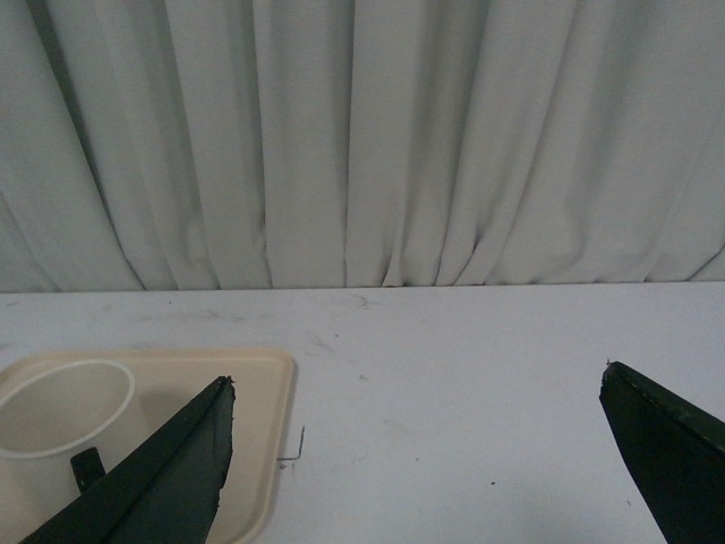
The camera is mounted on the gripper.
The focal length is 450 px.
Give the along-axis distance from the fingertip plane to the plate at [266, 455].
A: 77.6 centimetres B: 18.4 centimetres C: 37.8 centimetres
B: 18.4 centimetres
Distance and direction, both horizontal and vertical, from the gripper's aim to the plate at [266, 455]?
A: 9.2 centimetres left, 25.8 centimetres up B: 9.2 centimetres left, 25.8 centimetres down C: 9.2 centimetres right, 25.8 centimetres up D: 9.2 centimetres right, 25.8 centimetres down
B: 9.2 centimetres left, 25.8 centimetres down
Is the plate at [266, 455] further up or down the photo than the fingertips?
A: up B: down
B: down
